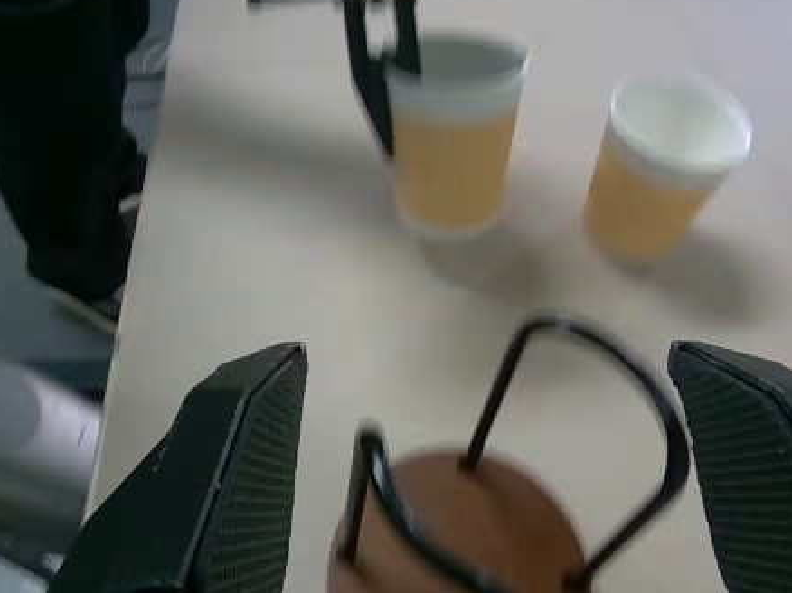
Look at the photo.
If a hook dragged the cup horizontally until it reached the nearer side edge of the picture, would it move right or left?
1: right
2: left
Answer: 1: right
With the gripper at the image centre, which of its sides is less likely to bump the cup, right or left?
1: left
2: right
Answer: 1: left
